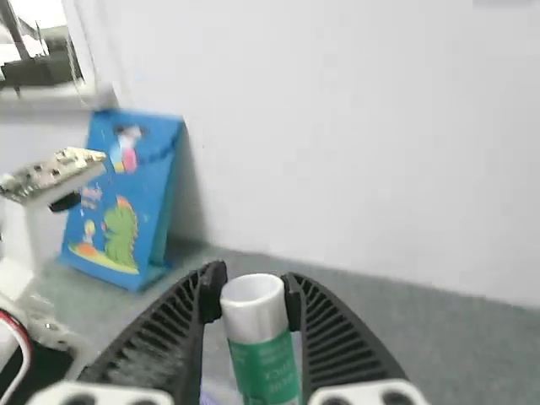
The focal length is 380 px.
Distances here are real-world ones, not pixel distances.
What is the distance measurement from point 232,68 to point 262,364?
465 mm

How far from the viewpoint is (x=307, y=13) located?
444mm

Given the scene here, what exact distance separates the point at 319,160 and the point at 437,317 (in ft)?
0.809

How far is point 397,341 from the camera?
0.440 meters

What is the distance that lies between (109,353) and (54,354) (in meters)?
0.087

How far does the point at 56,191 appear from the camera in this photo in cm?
15.3

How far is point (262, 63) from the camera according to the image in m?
0.494

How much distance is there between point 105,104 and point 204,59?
218 mm

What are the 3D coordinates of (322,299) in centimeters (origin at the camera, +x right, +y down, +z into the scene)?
(1.3, 2.8, 11.1)

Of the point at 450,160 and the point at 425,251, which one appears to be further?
the point at 425,251

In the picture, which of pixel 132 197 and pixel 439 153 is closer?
pixel 439 153

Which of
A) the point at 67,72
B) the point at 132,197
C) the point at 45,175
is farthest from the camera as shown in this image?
the point at 67,72

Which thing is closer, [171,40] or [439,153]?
[439,153]

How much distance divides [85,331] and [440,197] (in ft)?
1.611

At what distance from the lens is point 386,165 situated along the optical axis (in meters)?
0.478

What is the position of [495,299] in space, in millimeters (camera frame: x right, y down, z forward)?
(273, 121, 482)

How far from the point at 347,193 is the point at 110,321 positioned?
0.369m

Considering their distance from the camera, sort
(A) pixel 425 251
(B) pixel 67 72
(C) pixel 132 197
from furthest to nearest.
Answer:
(B) pixel 67 72 → (C) pixel 132 197 → (A) pixel 425 251

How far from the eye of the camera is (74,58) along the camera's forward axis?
0.644m

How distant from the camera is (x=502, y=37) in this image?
0.371m

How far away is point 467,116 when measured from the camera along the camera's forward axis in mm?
414

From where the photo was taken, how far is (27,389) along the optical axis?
0.449 ft

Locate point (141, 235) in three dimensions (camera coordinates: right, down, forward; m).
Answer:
(-0.210, 0.050, 0.580)
